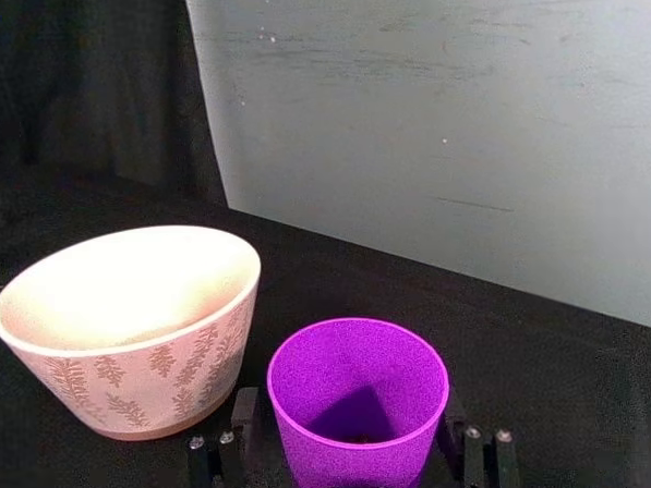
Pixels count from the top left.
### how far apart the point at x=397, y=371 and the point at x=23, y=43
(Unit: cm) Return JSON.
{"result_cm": 82.2}

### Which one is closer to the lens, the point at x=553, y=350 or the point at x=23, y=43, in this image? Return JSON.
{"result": "point at x=553, y=350"}

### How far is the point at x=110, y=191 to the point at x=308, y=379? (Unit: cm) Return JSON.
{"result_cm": 53.5}

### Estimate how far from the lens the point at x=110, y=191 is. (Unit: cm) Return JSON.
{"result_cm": 58.9}

